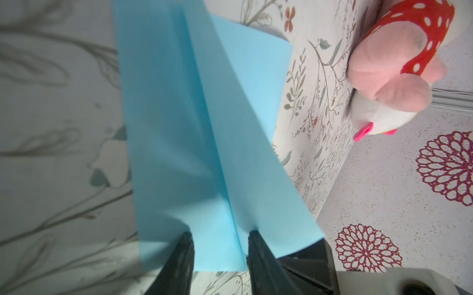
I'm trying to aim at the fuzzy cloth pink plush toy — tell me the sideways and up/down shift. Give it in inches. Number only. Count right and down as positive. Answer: (6.6, -3.2)
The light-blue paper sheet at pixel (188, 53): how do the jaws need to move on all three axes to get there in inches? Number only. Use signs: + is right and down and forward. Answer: (-0.4, -3.5, 0.2)
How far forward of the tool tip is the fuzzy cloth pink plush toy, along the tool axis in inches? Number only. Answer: 4.4
